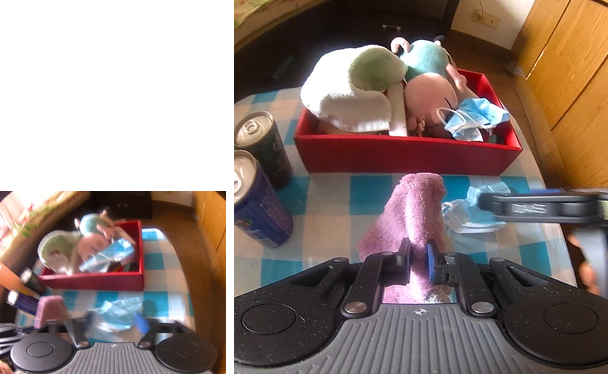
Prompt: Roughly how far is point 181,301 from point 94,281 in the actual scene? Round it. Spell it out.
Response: seven inches

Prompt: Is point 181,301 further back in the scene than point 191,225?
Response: no

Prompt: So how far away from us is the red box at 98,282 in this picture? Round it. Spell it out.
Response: eight inches

